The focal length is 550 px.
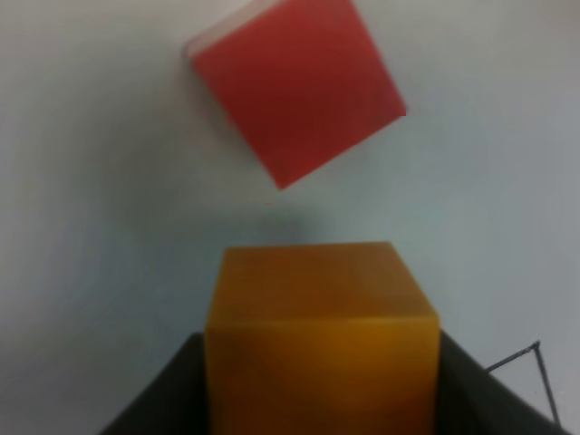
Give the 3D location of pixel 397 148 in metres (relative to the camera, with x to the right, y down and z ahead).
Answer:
(0.036, -0.024, 0.191)

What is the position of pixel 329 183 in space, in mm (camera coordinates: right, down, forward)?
(13, -12, 190)

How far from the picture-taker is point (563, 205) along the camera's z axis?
0.712 feet

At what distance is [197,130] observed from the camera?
17.2 cm

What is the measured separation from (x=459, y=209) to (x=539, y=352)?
0.110m

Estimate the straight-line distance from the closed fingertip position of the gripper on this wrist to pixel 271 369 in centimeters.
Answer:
2.8

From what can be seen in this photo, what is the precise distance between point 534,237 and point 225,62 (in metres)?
0.148

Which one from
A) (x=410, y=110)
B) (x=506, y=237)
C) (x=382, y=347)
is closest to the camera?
(x=382, y=347)

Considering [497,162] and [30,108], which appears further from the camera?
[497,162]

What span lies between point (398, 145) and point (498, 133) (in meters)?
0.038

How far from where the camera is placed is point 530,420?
94 mm

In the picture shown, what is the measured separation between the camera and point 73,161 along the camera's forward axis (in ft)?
0.545

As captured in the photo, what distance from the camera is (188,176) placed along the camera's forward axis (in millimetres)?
176

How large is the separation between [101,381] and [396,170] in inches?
5.02

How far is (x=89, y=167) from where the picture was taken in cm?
16.8

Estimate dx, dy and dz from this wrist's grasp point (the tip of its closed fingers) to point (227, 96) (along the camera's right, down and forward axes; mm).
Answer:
(-18, -60, 15)

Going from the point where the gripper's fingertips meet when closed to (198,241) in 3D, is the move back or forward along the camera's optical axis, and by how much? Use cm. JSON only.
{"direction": "forward", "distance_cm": 6.5}

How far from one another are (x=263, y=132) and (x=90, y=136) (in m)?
0.058

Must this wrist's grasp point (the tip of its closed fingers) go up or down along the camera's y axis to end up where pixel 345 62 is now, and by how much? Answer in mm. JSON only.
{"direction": "up", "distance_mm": 69}

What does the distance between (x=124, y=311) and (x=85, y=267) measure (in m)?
0.020

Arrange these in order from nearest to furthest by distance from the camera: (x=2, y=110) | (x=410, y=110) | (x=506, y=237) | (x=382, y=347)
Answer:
1. (x=382, y=347)
2. (x=2, y=110)
3. (x=410, y=110)
4. (x=506, y=237)

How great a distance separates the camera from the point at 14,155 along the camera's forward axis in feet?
0.529

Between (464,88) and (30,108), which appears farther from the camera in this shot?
(464,88)

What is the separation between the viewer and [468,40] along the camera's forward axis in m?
0.183

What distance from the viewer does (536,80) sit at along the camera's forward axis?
0.638 feet

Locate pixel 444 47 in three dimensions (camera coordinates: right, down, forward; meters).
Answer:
(0.050, -0.056, 0.182)
